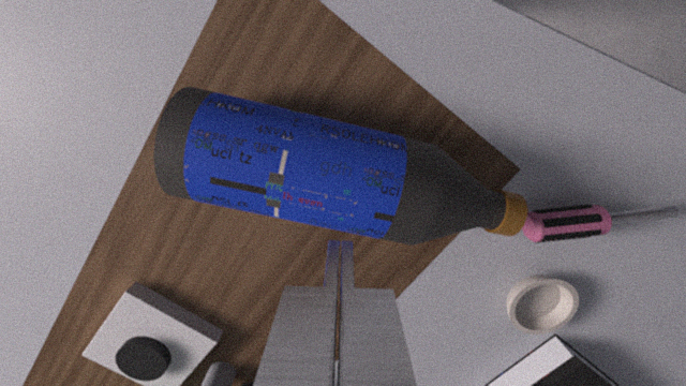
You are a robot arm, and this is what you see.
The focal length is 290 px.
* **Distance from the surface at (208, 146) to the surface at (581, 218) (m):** 0.254 m
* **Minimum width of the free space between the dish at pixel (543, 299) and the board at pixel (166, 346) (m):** 0.258 m
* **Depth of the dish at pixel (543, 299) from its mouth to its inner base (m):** 0.010 m
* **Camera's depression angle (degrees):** 70°
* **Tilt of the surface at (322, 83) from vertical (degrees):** 90°
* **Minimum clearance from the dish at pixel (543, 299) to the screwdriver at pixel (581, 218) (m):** 0.037 m
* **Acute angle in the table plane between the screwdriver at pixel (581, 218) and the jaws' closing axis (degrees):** 9°
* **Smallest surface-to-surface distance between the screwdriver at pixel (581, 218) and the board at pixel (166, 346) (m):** 0.277 m
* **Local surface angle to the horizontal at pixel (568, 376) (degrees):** 0°
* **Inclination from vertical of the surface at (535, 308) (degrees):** 90°
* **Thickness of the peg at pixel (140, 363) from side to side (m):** 0.044 m
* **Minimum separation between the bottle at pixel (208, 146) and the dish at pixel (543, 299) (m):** 0.075 m
